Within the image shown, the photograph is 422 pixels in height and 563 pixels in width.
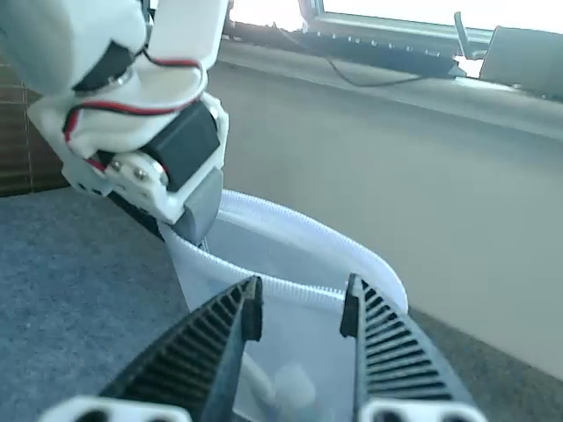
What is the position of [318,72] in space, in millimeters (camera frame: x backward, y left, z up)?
(-468, -33, 164)

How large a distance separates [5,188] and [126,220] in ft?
0.709

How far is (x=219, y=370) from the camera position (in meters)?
0.089

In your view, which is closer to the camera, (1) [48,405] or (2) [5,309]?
(1) [48,405]

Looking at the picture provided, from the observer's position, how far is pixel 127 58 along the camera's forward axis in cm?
14.0

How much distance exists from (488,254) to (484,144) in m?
0.119

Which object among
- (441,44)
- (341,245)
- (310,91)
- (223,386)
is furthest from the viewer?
(441,44)

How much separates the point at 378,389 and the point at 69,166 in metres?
0.154

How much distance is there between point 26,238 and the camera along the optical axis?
506 millimetres

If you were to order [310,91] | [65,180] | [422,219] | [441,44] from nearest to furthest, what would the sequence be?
1. [422,219]
2. [310,91]
3. [65,180]
4. [441,44]

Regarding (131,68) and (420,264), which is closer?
(131,68)

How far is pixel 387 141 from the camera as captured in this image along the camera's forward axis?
1.531 ft

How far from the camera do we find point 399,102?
446 mm

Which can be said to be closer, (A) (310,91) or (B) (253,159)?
(A) (310,91)

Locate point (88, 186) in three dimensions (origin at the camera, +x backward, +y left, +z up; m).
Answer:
(-0.180, 0.092, 0.011)

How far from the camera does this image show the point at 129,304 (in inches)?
16.81

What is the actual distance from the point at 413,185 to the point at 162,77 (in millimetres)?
364

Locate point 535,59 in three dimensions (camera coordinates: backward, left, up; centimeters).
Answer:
(-36.4, -22.4, 14.0)

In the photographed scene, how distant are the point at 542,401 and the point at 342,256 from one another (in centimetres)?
34.8

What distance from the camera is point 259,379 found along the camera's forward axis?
21.8cm

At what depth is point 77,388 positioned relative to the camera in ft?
1.057

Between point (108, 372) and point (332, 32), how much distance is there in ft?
2.842

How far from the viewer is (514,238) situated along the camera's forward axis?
1.355 ft
